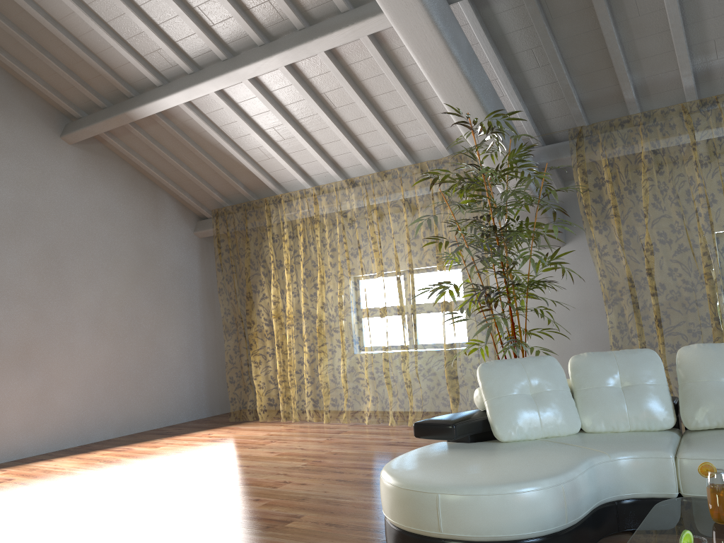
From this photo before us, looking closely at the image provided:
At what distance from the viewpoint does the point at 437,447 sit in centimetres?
318

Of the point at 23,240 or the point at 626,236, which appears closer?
the point at 23,240

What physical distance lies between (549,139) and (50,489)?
16.5 ft

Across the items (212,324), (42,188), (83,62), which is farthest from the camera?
(212,324)

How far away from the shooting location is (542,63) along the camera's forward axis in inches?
197

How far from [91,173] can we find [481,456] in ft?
18.8

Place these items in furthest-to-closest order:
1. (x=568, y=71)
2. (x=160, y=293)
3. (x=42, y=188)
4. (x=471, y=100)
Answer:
(x=160, y=293) → (x=42, y=188) → (x=568, y=71) → (x=471, y=100)

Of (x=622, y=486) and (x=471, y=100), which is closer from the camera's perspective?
(x=622, y=486)

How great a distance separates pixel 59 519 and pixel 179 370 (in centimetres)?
392

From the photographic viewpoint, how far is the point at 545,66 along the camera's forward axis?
5017 mm

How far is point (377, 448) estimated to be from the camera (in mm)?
5175

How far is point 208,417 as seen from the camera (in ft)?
26.1

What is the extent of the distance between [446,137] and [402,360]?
14.7 metres

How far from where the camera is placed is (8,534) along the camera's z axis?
356cm

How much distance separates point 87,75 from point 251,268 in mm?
11874

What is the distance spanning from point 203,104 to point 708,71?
445 cm

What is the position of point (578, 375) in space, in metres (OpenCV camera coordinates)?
(1.16, 0.56, 3.37)

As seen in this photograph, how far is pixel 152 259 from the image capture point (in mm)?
7516

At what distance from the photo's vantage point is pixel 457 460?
2.85 metres

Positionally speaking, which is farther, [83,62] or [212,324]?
[212,324]

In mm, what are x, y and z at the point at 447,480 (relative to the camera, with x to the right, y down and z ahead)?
(349, 848, 2545)

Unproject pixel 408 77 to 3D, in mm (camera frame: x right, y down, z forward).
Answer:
(398, -1667, 5386)

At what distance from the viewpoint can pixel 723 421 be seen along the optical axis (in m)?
3.01
